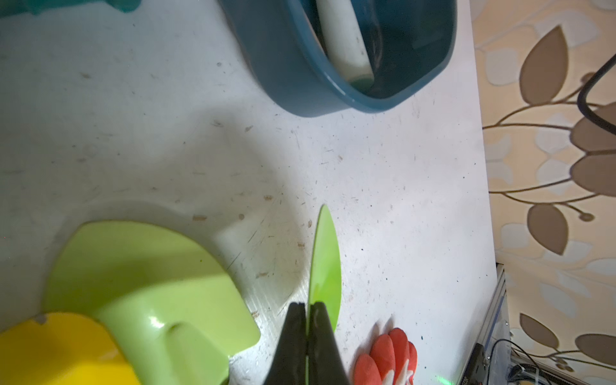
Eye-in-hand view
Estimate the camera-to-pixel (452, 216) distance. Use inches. approx. 13.0 in
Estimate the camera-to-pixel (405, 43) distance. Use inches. approx. 7.1 in
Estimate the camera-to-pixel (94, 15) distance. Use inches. approx. 3.6 in
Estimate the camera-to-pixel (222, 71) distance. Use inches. approx. 4.8 in
